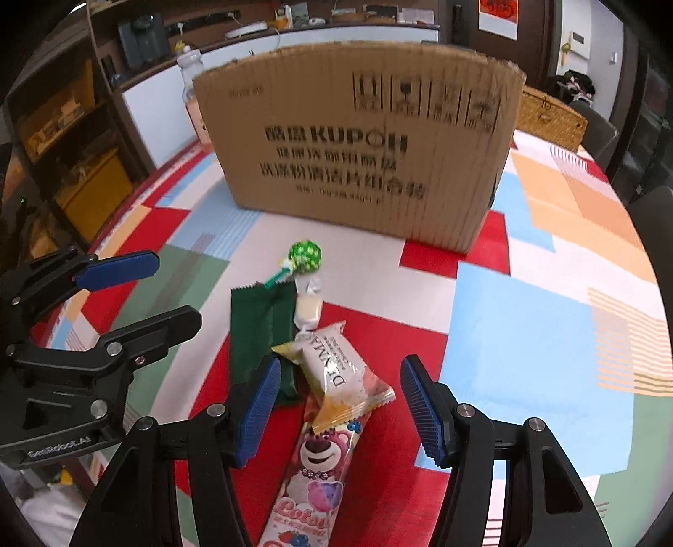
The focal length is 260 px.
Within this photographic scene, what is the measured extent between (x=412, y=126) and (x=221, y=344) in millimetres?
195

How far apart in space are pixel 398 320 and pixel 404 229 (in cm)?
7.4

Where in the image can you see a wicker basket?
(551, 118)

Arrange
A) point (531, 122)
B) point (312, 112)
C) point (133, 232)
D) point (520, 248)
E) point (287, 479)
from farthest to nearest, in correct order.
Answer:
point (531, 122), point (133, 232), point (520, 248), point (312, 112), point (287, 479)

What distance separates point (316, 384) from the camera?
13.0cm

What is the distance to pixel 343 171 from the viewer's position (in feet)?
0.565

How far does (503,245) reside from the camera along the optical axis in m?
0.203

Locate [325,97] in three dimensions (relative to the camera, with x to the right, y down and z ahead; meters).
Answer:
(-0.009, -0.117, 0.125)

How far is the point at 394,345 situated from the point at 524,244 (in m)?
0.168

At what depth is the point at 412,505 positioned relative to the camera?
10.9cm

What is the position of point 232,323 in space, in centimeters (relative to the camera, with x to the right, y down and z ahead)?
(-7.7, 2.4, 17.4)

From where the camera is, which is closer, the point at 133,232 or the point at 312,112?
the point at 312,112

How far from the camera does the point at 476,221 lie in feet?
0.532

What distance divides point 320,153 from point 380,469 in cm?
20.8

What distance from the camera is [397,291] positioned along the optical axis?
188 millimetres

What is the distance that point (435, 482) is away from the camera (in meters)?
0.115

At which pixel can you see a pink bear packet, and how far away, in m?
(316, 476), 0.114 m

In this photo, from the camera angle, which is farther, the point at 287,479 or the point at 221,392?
the point at 221,392

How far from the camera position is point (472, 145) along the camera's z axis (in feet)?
0.387
